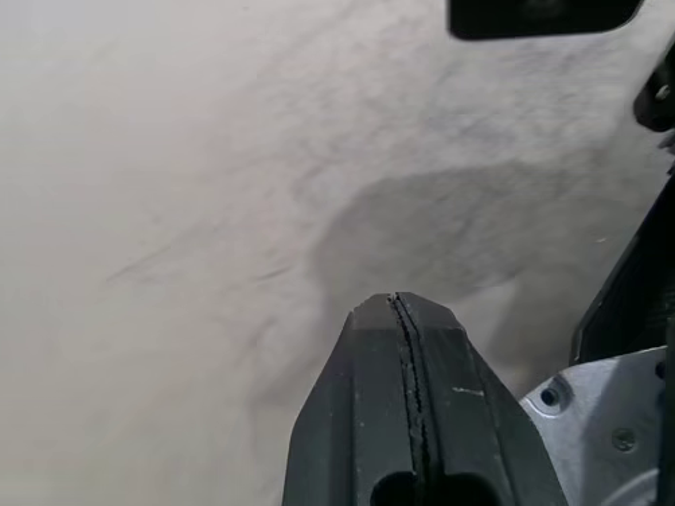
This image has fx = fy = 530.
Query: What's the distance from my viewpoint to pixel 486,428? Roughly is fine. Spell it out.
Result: Six centimetres.
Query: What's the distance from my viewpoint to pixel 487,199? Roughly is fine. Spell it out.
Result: Seventeen centimetres.
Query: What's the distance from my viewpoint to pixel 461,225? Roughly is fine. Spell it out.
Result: Seventeen centimetres.
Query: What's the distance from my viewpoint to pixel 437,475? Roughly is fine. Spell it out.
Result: Six centimetres.
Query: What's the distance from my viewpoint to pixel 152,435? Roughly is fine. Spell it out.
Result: Fifteen centimetres.
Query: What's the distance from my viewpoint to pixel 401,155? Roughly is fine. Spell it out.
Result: Nineteen centimetres.
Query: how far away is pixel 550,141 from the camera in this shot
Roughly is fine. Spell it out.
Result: Eighteen centimetres.
